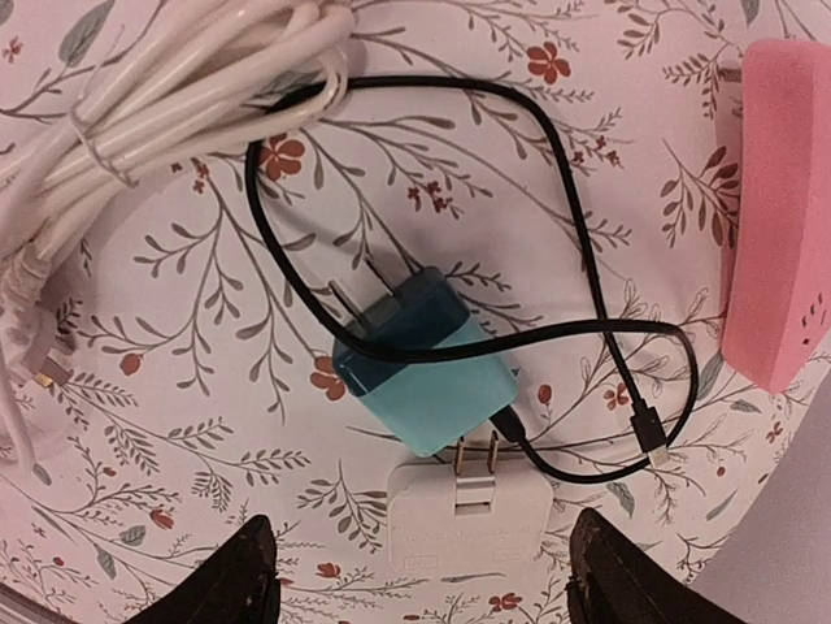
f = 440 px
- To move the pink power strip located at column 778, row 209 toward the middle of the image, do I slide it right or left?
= left
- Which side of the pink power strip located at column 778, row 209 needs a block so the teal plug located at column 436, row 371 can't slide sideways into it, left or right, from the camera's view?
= left
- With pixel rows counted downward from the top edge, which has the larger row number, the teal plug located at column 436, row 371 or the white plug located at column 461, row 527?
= the white plug
